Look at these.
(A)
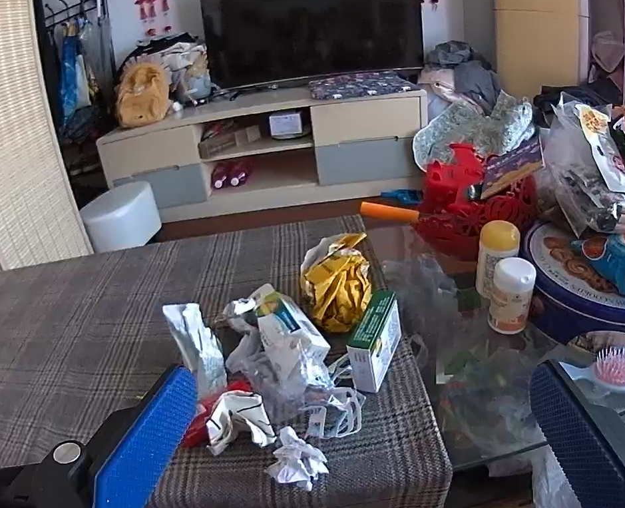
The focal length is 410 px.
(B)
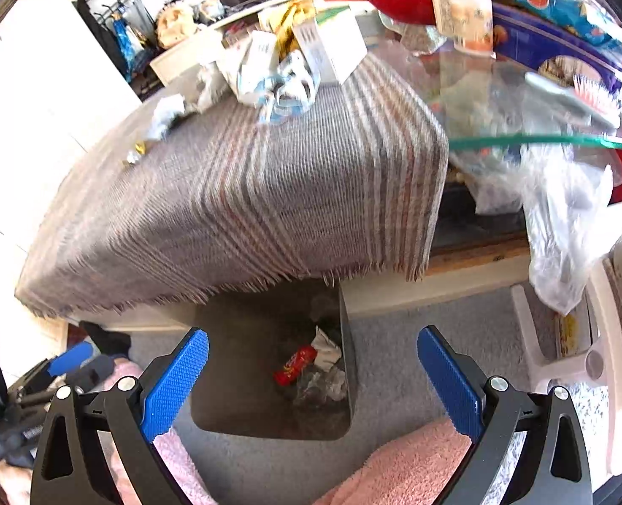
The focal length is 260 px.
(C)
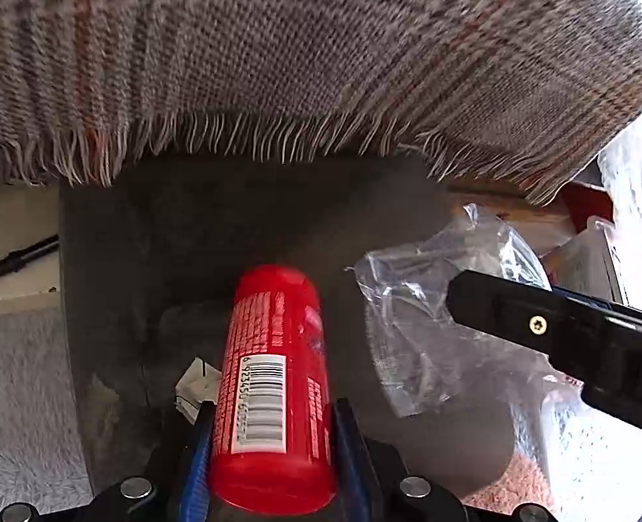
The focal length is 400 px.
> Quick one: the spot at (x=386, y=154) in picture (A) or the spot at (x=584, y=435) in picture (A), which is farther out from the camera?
spot at (x=386, y=154) in picture (A)
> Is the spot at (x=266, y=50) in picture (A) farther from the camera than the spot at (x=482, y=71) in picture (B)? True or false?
true
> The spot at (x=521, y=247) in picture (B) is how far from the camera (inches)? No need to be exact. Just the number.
14
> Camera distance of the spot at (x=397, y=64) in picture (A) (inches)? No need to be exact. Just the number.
73
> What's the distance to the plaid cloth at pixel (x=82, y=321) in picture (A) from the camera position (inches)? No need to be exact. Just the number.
23
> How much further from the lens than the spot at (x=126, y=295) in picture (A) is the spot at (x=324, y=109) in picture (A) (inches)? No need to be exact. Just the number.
38
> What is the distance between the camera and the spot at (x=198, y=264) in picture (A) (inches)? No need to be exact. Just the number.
27
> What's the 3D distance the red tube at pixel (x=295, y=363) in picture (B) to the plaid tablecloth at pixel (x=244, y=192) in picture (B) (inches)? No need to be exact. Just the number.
15
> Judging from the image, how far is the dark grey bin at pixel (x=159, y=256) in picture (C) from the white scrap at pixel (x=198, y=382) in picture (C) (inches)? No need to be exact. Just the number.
2
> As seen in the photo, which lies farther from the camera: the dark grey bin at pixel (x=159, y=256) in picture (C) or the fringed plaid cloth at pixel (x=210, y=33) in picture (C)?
dark grey bin
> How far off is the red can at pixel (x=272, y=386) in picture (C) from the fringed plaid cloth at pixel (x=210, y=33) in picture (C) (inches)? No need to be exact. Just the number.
4
